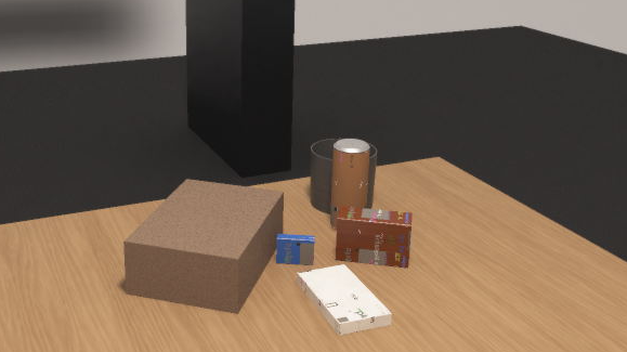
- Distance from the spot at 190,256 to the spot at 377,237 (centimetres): 27.1
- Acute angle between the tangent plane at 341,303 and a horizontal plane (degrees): 0
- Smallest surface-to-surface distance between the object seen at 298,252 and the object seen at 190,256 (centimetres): 0.8
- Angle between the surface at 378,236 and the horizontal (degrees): 90
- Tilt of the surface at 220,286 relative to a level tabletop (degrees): 90
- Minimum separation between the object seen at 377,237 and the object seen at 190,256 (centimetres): 8.3
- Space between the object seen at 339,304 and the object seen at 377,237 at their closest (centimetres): 3.8
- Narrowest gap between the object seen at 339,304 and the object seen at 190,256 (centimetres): 5.1
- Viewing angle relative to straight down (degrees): 68
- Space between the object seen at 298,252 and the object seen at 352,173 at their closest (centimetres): 9.8
